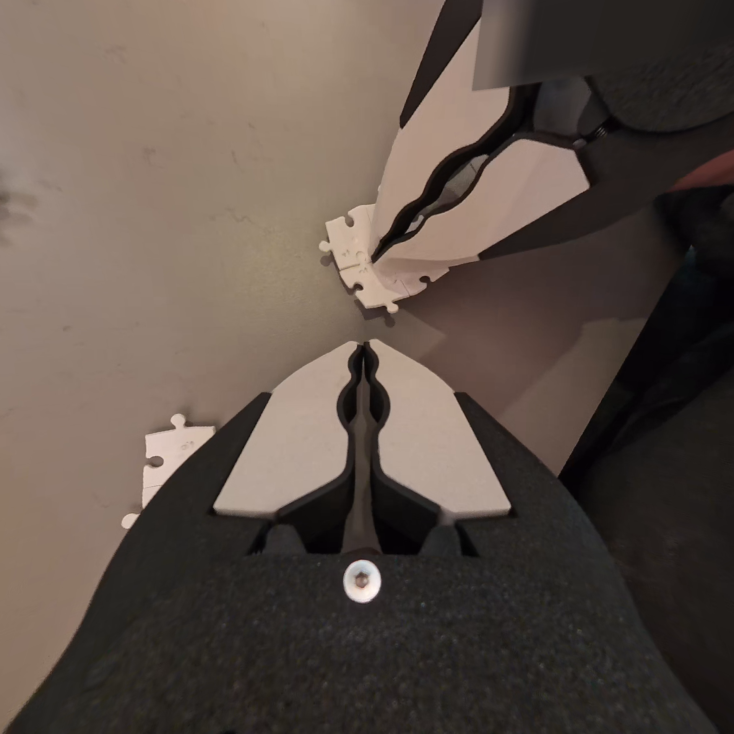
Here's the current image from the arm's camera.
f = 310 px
1. The surface at column 134, row 424 further away than the surface at column 463, row 448? Format: JSON
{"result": true}
2. Between the surface at column 349, row 661 and the surface at column 463, row 448, what's the distance? Report lengths in cm. Format: JSON
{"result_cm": 4.9}
3. I want to know how far the surface at column 342, row 144 is from the surface at column 26, row 486. Report lengths in cm. Format: JSON
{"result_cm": 22.2}
4. Looking at this photo, what's the depth of the surface at column 349, row 661? Report lengths in cm. Format: JSON
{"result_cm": 4.1}
5. delta depth the surface at column 190, row 65 vs the surface at column 189, row 478? Report lengths in cm. Format: JSON
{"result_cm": 9.3}
